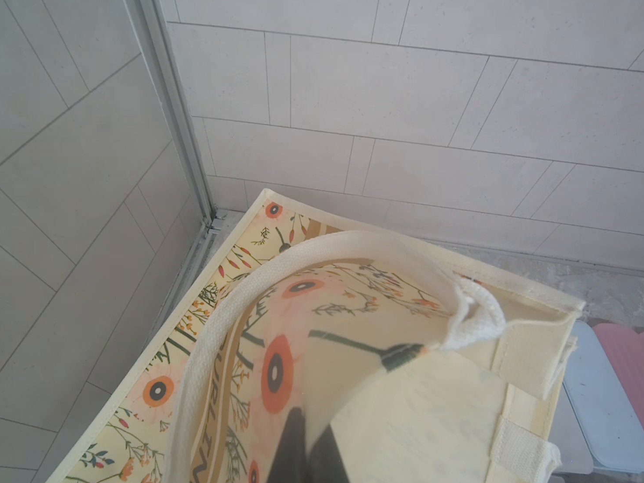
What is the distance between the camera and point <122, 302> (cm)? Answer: 42.7
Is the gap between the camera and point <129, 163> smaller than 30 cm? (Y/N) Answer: N
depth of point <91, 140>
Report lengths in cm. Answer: 34.6
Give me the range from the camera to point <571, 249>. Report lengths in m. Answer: 0.631
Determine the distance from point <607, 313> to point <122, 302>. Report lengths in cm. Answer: 84.2
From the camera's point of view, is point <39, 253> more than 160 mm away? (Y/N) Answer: Y
